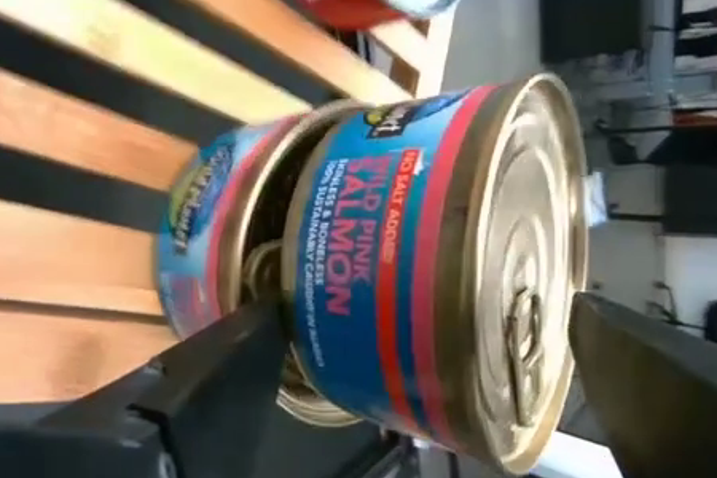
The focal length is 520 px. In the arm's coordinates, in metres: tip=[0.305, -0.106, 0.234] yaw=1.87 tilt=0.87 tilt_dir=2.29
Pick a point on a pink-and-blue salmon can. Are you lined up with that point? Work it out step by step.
Pink-and-blue salmon can: pixel (434, 258)
Where the gripper would land, going straight down: (423, 320)
Gap right in the picture: about -0.007 m (measured in the arm's xy plane; from this camera angle, the point appears right of the landing spot)
Gap up in the picture: about 0.015 m
Picture right, in the arm's axes = (cos(yaw), sin(yaw)) = (cos(1.87), sin(1.87)) = (-0.295, 0.956)
Picture up, in the arm's axes = (-sin(yaw), cos(yaw)) = (-0.956, -0.295)
Move = gap right * picture right + gap up * picture up = -0.007 * (-0.295, 0.956) + 0.015 * (-0.956, -0.295) = (-0.012, -0.011) m
Goal = tip + move = (0.305, -0.106) + (-0.012, -0.011) = (0.293, -0.117) m
Distance to move = sqrt((-0.012)^2 + (-0.011)^2) = 0.016 m
Lined up (within 0.02 m)? 0.016 < 0.02, so yes
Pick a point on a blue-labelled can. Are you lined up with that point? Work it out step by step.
Blue-labelled can: pixel (222, 225)
Where the gripper would land, going straight down: (423, 320)
Gap right in the picture: about -0.023 m
Gap up in the picture: about 0.020 m
Picture right, in the arm's axes = (cos(yaw), sin(yaw)) = (cos(1.87), sin(1.87)) = (-0.295, 0.956)
Picture up, in the arm's axes = (-sin(yaw), cos(yaw)) = (-0.956, -0.295)
Move = gap right * picture right + gap up * picture up = -0.023 * (-0.295, 0.956) + 0.020 * (-0.956, -0.295) = (-0.012, -0.028) m
Goal = tip + move = (0.305, -0.106) + (-0.012, -0.028) = (0.293, -0.134) m
Distance to move = sqrt((-0.012)^2 + (-0.028)^2) = 0.030 m
Lined up (within 0.02 m)? 0.030 >= 0.02, so no
